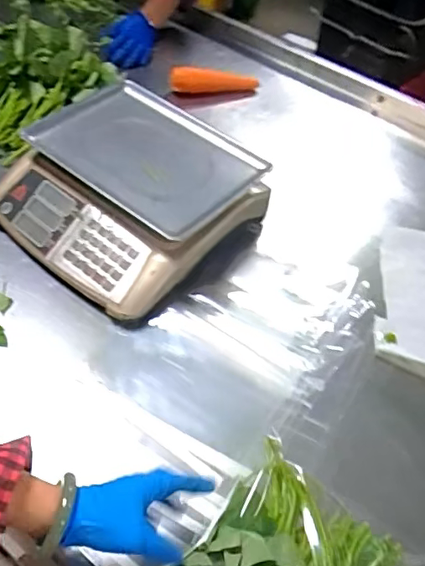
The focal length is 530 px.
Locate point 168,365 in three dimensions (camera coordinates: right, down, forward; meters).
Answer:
(-0.062, 0.116, 0.724)

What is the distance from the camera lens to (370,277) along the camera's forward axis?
874 mm

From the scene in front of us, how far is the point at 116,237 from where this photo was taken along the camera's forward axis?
0.781 metres

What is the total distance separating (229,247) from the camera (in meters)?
0.866

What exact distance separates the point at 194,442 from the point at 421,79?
2.313 meters

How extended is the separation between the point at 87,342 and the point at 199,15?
91.7cm

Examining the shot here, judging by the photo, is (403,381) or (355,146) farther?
(355,146)

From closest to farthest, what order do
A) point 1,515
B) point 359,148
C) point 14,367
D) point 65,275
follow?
1. point 1,515
2. point 14,367
3. point 65,275
4. point 359,148

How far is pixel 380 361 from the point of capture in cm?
78.4

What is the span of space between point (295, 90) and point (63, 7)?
2.147ft

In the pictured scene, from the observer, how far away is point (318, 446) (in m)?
0.672

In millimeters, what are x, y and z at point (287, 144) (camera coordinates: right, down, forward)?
(155, -284, 1170)

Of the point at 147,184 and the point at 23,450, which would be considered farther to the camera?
the point at 147,184

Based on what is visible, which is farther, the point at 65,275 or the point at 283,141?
the point at 283,141

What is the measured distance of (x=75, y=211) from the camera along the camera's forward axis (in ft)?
2.690

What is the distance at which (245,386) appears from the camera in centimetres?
71.3

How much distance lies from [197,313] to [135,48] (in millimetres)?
736

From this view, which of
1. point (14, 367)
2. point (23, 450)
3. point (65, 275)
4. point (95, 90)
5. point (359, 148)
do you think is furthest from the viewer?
point (359, 148)

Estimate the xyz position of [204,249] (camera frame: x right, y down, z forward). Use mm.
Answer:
(-13, -47, 822)

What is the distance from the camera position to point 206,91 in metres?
1.196

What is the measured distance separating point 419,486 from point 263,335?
286 millimetres

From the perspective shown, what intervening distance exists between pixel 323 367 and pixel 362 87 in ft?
2.537

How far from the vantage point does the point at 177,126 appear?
0.933 metres
